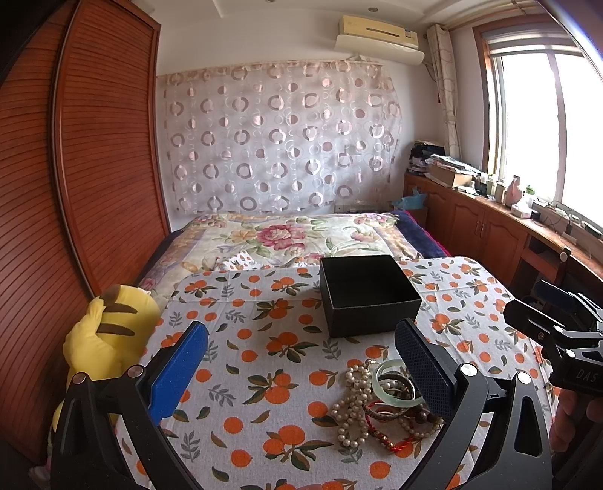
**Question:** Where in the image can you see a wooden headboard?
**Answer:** no wooden headboard visible

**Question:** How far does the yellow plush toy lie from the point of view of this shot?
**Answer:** 376 millimetres

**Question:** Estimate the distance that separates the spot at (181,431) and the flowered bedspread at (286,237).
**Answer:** 1110 millimetres

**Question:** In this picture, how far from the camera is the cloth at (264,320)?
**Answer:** 337 millimetres

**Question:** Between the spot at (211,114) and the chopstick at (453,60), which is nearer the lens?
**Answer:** not in view

